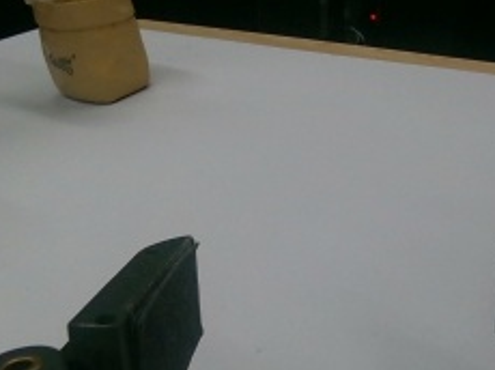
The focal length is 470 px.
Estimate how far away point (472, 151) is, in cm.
28.7
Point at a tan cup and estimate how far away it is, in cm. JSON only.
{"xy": [93, 46], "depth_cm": 35.4}
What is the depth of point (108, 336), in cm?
6.8
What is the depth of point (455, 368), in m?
0.166
